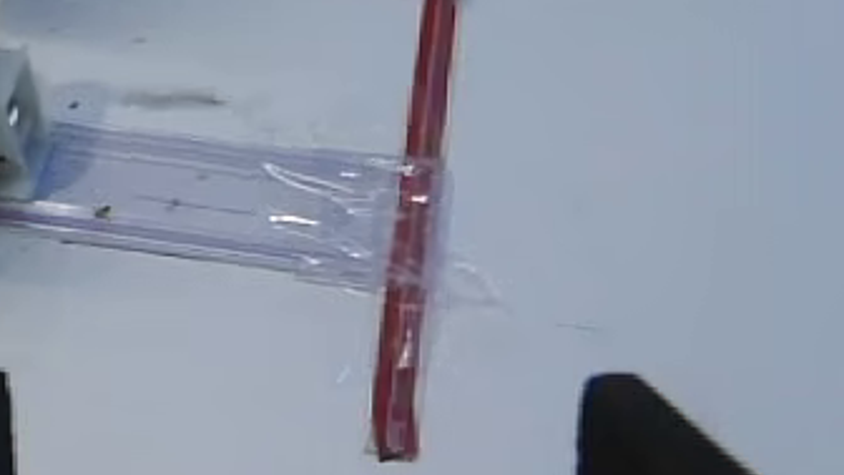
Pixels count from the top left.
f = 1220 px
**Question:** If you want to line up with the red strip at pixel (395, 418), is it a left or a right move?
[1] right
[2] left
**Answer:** 1

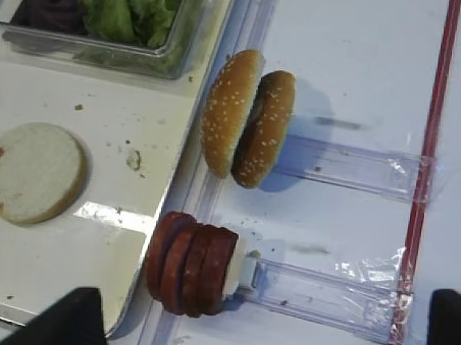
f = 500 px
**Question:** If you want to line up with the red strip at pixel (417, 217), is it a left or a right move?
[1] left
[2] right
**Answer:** 2

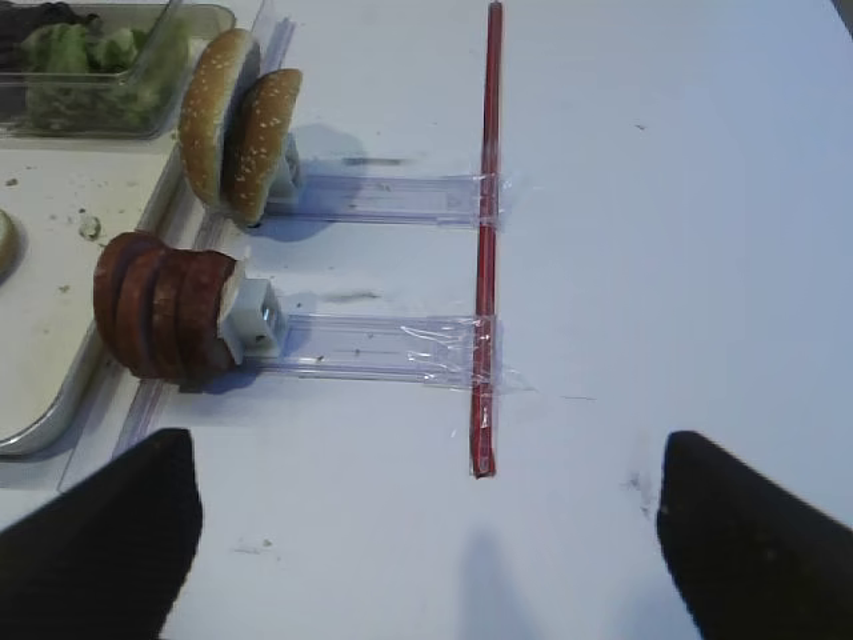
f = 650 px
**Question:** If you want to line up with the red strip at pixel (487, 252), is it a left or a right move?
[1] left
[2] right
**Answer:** 2

